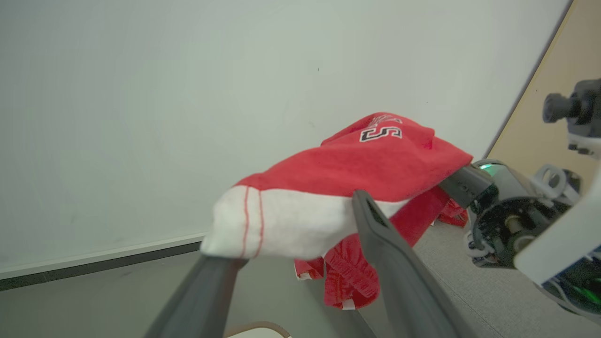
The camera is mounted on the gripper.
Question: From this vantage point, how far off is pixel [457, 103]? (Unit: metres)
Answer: It's 1.057 metres away.

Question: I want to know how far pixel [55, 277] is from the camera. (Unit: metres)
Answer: 0.577 metres, roughly.

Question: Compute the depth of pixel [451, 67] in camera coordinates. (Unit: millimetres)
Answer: It's 919 millimetres away.

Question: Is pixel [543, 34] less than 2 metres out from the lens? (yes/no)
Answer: yes

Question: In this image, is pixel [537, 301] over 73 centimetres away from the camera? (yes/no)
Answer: no

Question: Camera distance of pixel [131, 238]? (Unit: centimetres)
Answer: The depth is 63.8 centimetres.

